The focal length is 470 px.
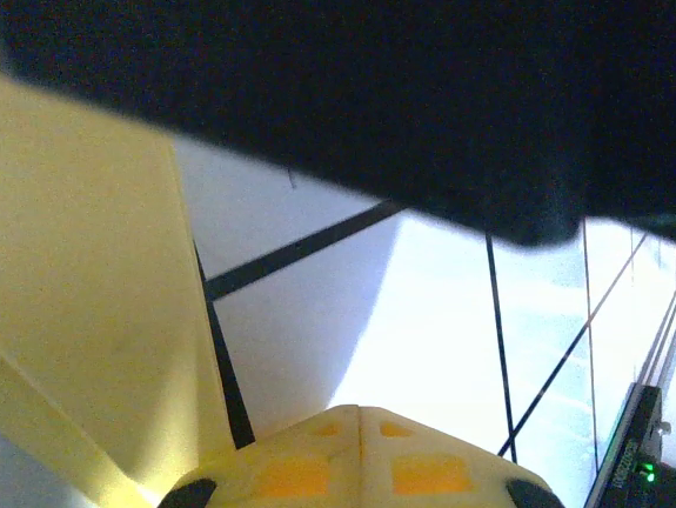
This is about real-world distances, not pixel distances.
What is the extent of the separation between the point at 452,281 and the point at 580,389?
0.482ft

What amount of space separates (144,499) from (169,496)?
0.013m

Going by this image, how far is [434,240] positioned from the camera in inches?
4.90

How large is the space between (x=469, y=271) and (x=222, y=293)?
85mm

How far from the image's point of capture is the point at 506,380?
16.3 centimetres

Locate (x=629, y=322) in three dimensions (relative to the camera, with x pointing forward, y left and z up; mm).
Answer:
(308, -198, -46)

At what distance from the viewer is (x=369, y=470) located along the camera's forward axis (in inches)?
2.61

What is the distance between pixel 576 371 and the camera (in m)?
0.224

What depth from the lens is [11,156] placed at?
56 mm

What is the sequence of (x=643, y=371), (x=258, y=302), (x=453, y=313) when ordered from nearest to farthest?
(x=258, y=302)
(x=453, y=313)
(x=643, y=371)

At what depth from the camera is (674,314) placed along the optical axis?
45.6 cm

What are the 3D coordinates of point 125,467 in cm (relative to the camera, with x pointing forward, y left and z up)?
(6.8, 3.1, -3.1)

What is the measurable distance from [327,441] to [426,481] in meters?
0.017

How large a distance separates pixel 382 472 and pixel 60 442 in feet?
0.145

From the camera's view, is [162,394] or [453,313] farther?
[453,313]

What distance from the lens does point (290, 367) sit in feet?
0.294

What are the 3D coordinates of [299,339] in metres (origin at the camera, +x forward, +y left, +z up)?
(0.091, 0.008, -0.017)

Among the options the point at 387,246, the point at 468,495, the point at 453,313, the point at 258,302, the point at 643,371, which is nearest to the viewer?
the point at 468,495

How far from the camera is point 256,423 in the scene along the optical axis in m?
0.084

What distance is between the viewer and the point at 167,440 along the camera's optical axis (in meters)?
0.073

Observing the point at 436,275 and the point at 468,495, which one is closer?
the point at 468,495

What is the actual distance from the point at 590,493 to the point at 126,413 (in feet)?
0.921
